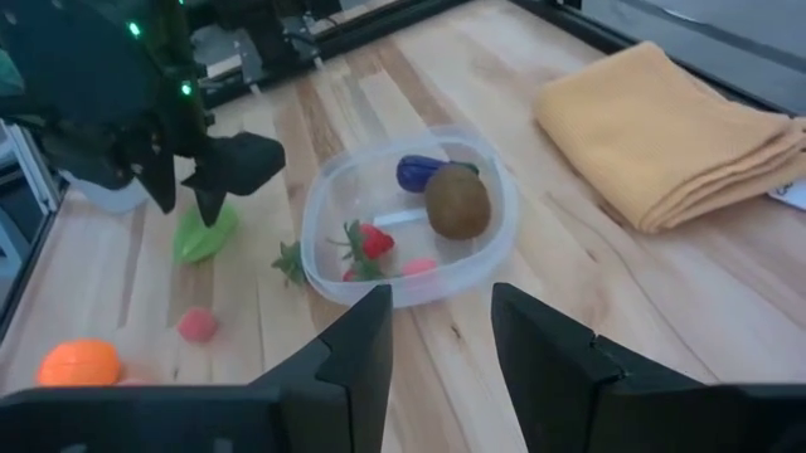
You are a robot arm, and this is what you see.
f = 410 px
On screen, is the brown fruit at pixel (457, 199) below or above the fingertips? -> The brown fruit at pixel (457, 199) appears above the fingertips in the picture.
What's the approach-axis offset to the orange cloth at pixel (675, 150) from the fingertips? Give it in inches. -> Looks like 8.7 in.
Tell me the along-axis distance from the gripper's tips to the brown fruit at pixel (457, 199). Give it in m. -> 0.205 m in the pointing direction.
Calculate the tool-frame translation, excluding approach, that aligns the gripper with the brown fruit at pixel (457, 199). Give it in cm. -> It's 2.9 cm right and 3.2 cm down in the gripper's frame.
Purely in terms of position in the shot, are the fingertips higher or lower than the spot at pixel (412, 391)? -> In the shot, the fingertips appear higher than the spot at pixel (412, 391).
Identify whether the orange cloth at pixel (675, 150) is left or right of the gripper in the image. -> Confirmed: right.
